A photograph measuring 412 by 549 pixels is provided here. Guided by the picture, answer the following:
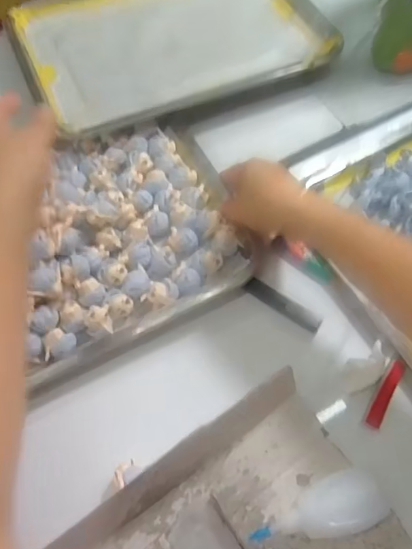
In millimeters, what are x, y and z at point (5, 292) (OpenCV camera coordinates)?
(-123, 13, 325)

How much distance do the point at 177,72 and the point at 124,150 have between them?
131 mm

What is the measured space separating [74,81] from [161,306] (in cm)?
29.9

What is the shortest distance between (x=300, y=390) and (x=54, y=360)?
0.21 meters

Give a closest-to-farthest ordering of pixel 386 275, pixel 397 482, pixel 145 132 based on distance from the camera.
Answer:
pixel 386 275
pixel 397 482
pixel 145 132

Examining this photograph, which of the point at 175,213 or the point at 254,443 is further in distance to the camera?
the point at 175,213

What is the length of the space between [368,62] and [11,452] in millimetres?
579

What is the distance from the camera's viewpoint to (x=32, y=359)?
44.3cm

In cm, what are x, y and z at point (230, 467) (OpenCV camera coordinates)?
(2.1, 15.7, 40.1)

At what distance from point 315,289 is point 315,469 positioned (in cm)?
16.5

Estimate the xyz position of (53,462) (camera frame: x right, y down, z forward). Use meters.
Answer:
(-0.133, 0.169, 0.453)

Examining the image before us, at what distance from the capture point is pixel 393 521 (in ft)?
1.25

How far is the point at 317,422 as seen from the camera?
415mm

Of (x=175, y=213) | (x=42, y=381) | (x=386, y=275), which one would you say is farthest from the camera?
(x=175, y=213)

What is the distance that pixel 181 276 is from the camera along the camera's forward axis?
45.7cm

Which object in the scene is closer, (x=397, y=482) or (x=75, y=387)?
(x=397, y=482)

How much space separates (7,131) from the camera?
38.2cm

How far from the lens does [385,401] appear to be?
0.42 m

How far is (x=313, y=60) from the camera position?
0.58 metres

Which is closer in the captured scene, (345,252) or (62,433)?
(345,252)

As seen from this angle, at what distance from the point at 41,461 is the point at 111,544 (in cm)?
10.8

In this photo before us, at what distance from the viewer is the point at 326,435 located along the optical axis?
0.41 meters

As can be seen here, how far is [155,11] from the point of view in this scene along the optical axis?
26.14 inches
